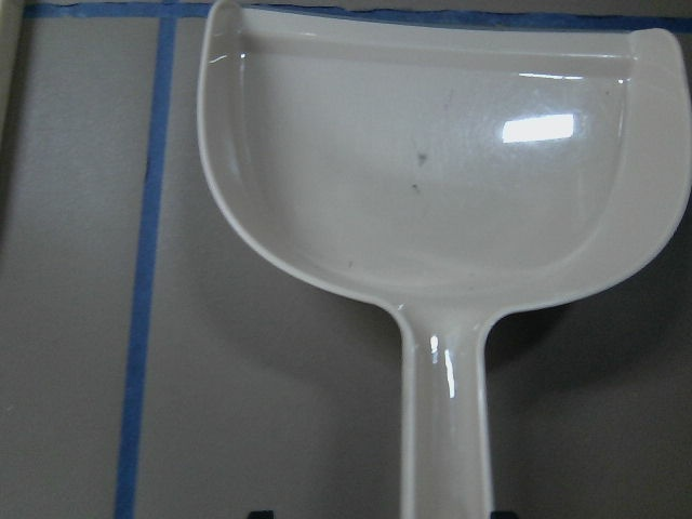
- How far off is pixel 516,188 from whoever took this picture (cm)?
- Maybe 25.2cm.
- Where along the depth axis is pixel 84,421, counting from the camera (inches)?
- The camera is 9.8in from pixel 84,421.
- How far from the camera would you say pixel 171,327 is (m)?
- I'd say 0.255m.
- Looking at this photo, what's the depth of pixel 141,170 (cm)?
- It's about 27.1cm away.
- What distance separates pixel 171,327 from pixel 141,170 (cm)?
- That's roughly 8.7cm.
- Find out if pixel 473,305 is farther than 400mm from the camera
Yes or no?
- No.
